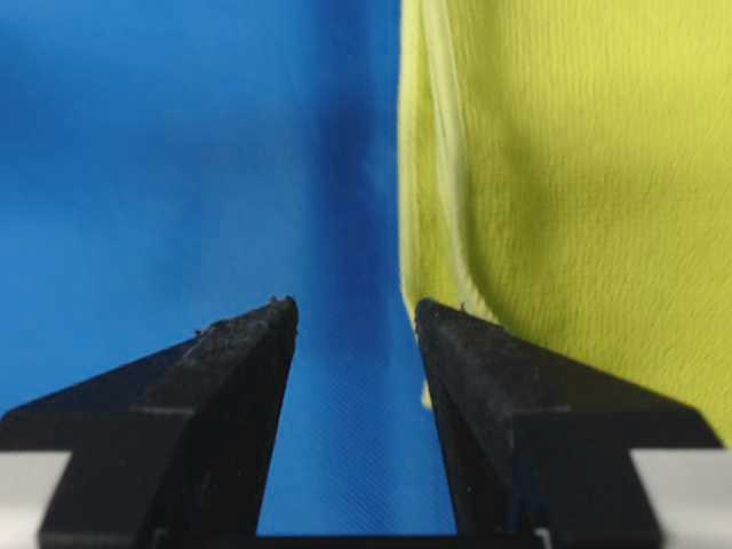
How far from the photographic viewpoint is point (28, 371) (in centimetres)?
24.3

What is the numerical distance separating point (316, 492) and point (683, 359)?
0.11 m

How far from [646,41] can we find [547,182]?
0.05m

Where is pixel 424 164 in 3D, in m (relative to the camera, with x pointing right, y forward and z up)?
(0.018, 0.215, 0.035)

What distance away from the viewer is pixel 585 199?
0.21 meters

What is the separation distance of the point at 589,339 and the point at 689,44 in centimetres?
8.9

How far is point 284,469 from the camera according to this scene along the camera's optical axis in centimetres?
22.2

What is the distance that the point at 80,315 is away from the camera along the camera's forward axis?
0.24m

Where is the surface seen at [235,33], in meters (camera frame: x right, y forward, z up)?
(-0.040, 0.233, 0.079)

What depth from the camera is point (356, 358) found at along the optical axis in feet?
0.72

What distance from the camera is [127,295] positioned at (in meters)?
0.24

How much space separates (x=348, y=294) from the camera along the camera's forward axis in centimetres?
22.1

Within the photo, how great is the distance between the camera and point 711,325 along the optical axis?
209 millimetres

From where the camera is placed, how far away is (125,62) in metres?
0.24

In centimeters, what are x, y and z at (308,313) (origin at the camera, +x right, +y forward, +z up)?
(-1.6, 22.3, -0.9)

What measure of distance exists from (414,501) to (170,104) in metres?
0.14

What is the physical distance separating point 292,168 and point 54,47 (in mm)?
95

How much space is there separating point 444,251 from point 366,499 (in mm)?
76
